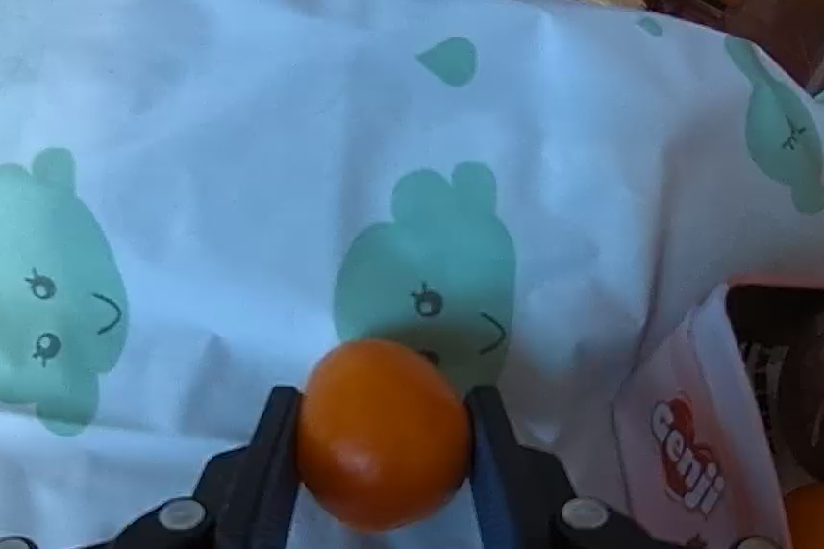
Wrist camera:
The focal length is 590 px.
Can you estimate how wide the orange at (381, 420) actually is in centimeters? Answer: Approx. 3.1 centimetres
Estimate, in the real 3D scene, the distance from the box at (696, 460) to the orange at (381, 420). (Unit: centimeters) Answer: Approx. 6.6 centimetres
